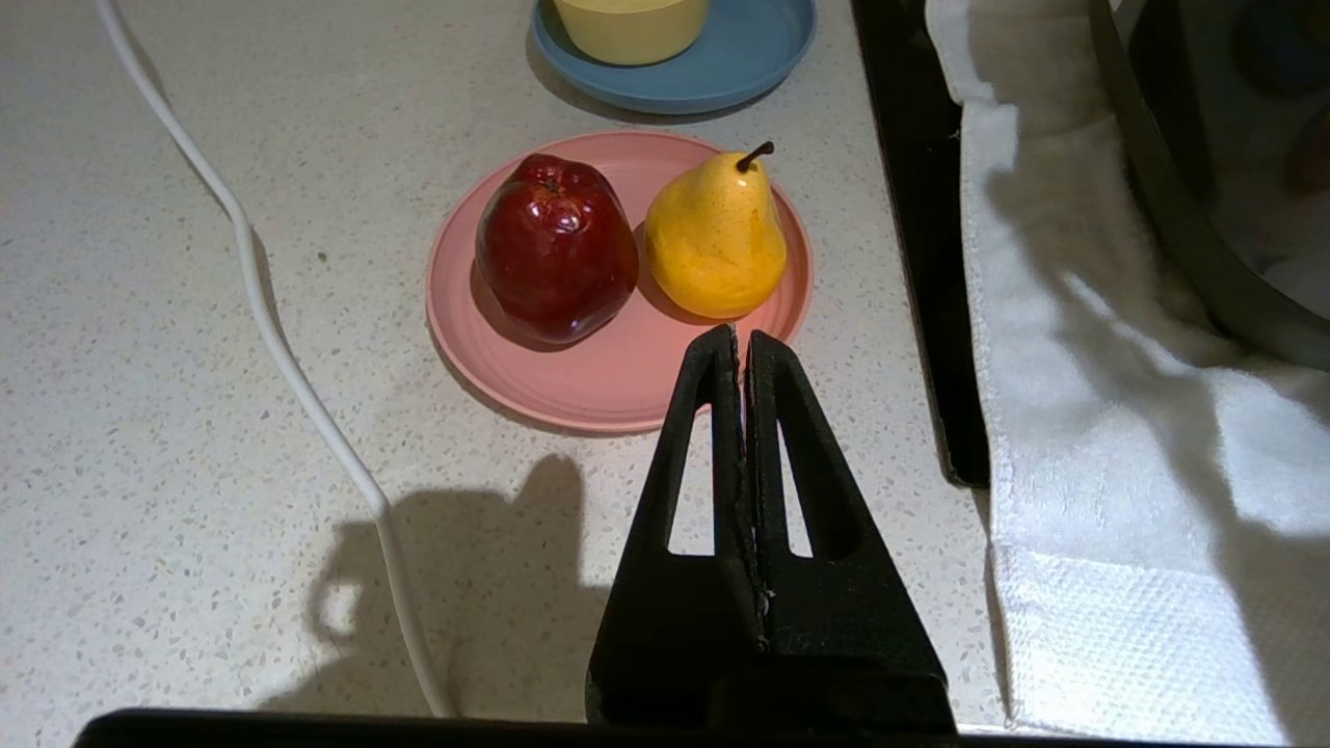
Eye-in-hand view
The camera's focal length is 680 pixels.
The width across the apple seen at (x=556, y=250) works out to 0.07 m.
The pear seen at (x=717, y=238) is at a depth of 0.30 m.
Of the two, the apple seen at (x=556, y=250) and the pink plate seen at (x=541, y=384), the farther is the pink plate.
